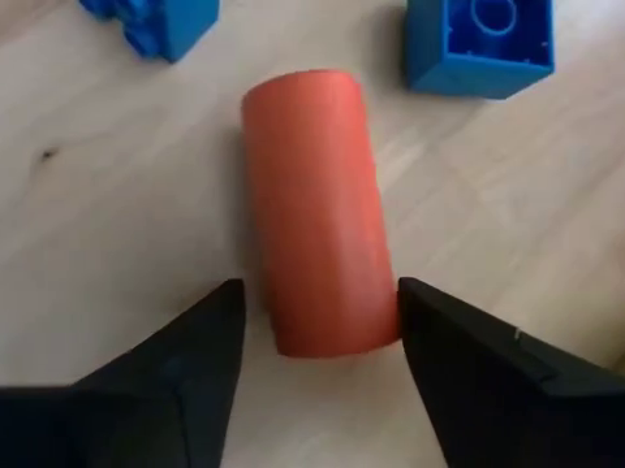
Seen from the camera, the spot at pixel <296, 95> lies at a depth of 3.3 in.
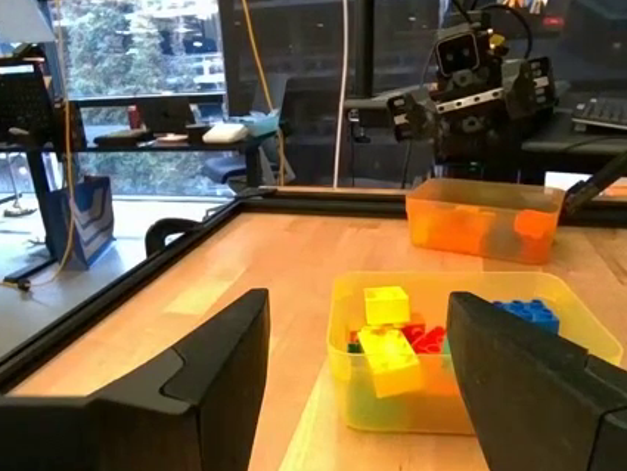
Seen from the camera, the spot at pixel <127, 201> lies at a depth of 139.8 in.
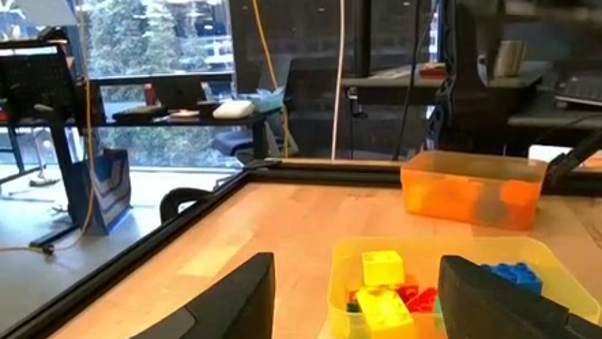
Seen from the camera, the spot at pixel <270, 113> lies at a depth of 95.6 in.
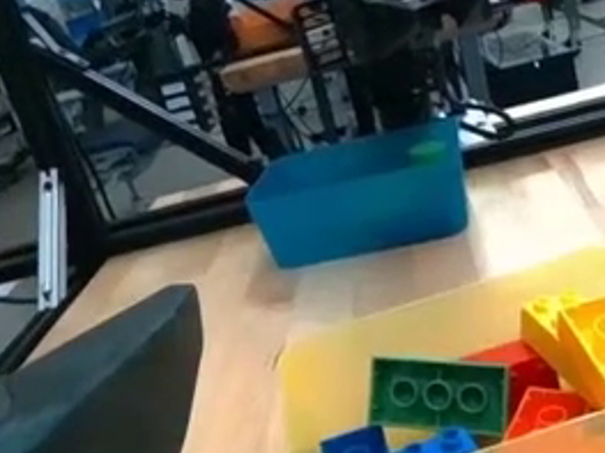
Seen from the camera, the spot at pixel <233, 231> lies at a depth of 31.8 in.
